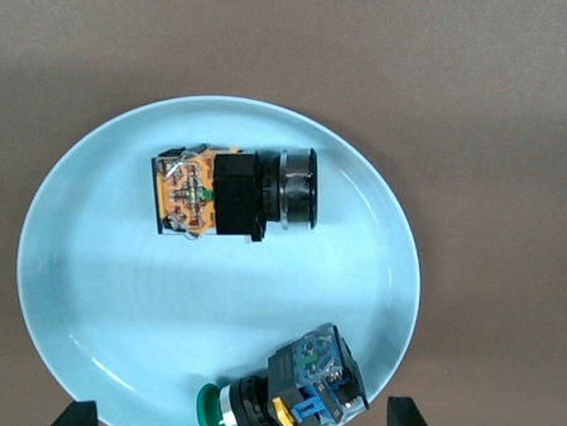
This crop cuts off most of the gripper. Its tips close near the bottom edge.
How does the arm need to move the fingertips, in the gripper frame, to reach the orange switch at pixel (229, 195)?
Answer:
Left by 0.4 in; up by 2.8 in; forward by 1.7 in.
What direction, left or right, puts the gripper in line with the pale blue plate at pixel (109, 293)?
Answer:
Left.
In this image, is the green-capped switch at pixel (279, 402) less than 4.2 in from the tips of the fingers? (yes/no)
Answer:
Yes.
